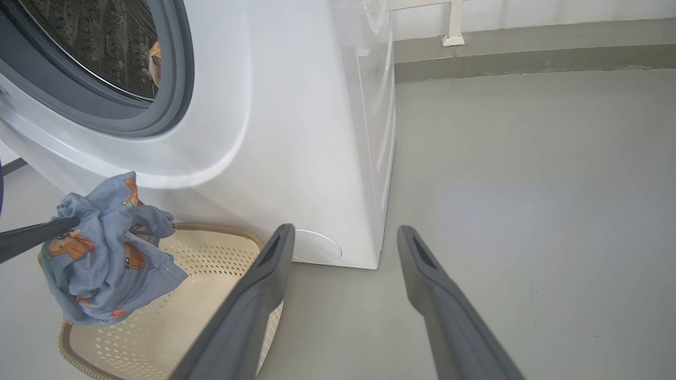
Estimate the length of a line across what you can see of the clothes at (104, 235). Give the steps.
Real size ≈ 14.2 cm
Endpoints: (88, 194), (134, 311)
Apparent size = sqrt((134 - 88)^2 + (311 - 194)^2) = 126 px
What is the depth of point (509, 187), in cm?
50.7
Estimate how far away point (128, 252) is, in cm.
27.8
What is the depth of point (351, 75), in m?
0.21
